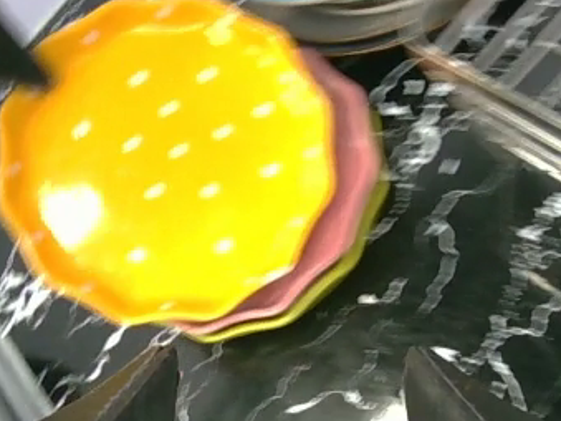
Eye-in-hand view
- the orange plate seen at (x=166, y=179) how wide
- It's about 0.179 m across.
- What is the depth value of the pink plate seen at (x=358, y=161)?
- Its depth is about 0.380 m.
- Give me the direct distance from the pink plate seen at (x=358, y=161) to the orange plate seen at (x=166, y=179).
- About 0.114 m apart.
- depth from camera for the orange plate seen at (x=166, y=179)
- 0.386 m or so.
